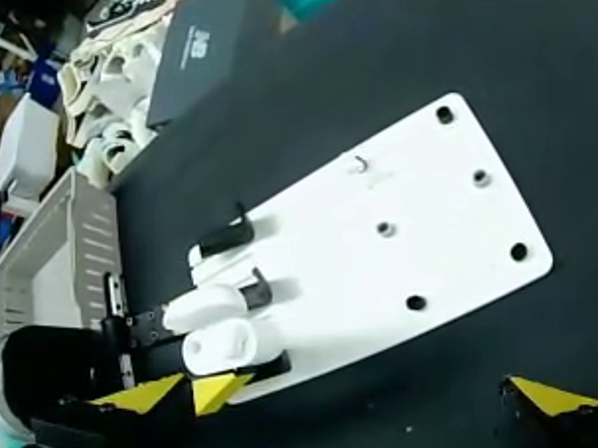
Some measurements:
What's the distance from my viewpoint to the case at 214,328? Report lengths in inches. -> 7.9 in
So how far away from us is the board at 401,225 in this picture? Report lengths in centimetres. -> 30.3 cm
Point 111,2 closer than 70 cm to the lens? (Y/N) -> N
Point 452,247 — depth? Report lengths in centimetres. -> 27.9 cm
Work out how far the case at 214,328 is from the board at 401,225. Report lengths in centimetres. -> 16.5 cm
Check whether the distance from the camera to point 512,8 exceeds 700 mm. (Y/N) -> N
